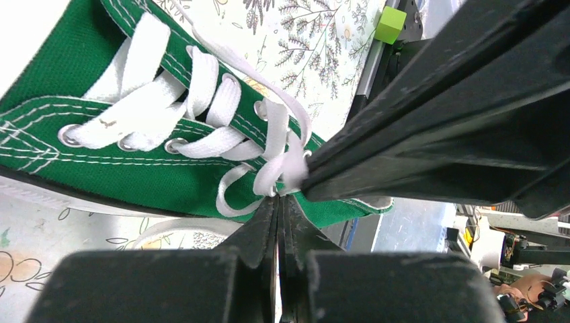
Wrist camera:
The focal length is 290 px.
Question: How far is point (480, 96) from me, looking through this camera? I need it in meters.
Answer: 0.07 m.

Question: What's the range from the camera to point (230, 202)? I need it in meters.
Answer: 0.14 m.

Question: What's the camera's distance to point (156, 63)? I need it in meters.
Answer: 0.10 m.

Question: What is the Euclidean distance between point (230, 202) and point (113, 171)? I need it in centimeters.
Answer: 5 cm.

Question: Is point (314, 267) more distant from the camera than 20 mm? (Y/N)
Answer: Y.

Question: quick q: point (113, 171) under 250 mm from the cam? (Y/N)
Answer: Y.

